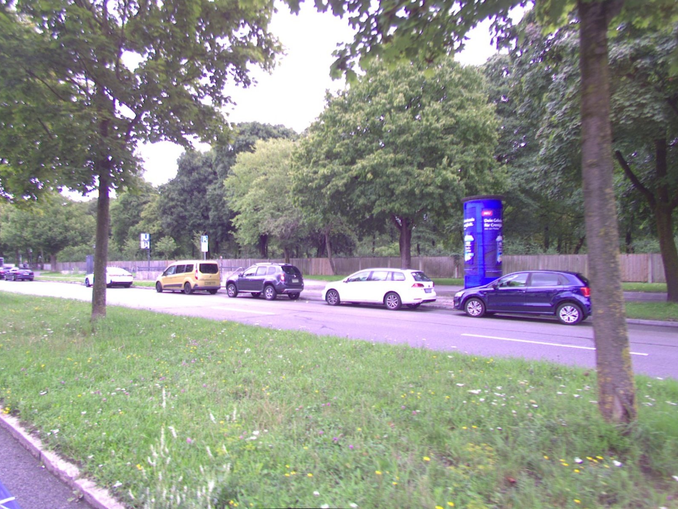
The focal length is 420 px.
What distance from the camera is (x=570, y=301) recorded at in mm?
11859

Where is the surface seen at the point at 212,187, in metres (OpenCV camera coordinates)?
(-18.12, -9.38, 59.46)

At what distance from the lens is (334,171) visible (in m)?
21.3

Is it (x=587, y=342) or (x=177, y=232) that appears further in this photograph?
(x=177, y=232)

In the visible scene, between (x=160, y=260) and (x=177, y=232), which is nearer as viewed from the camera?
(x=177, y=232)

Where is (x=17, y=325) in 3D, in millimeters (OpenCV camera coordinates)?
(-6403, 1376, 7971)

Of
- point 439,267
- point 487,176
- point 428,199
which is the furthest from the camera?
point 439,267

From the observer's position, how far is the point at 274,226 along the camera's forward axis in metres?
34.3

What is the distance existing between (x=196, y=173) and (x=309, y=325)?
5403 centimetres

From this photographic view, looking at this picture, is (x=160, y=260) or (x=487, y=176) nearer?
(x=487, y=176)

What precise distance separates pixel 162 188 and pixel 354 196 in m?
47.4

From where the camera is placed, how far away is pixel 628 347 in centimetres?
833

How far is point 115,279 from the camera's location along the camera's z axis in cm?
2864

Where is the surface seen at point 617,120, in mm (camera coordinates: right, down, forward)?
(1859, -874, 2990)

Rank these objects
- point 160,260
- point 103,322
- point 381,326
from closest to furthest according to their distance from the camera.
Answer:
point 103,322, point 381,326, point 160,260

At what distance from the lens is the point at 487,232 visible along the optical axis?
16.2 m

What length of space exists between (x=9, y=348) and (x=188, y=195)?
57999mm

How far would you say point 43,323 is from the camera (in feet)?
28.8

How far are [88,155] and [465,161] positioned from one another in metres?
17.0

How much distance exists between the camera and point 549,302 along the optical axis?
1205cm

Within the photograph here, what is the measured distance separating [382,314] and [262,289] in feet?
22.5

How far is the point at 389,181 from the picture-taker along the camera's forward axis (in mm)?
20135

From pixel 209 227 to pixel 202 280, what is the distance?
3995cm
